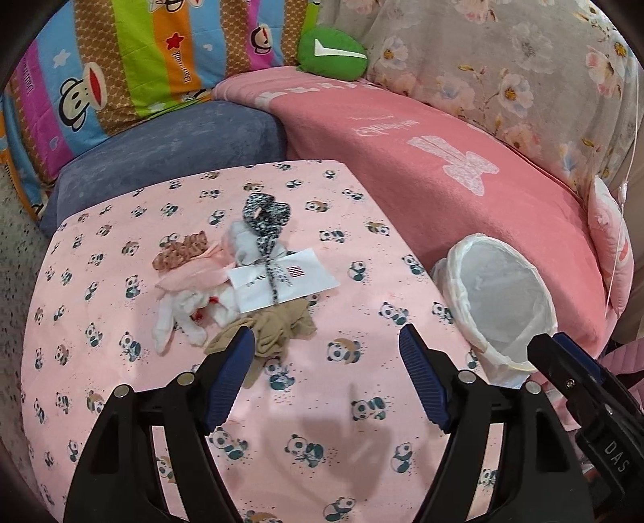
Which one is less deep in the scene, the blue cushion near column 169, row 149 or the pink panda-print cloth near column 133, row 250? pink panda-print cloth
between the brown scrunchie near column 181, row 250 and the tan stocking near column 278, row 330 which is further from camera brown scrunchie
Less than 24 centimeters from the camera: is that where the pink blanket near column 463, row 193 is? No.
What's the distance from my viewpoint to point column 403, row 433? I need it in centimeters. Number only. 19.3
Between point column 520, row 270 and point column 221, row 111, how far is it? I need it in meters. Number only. 0.929
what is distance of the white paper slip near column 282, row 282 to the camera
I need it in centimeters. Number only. 24.6
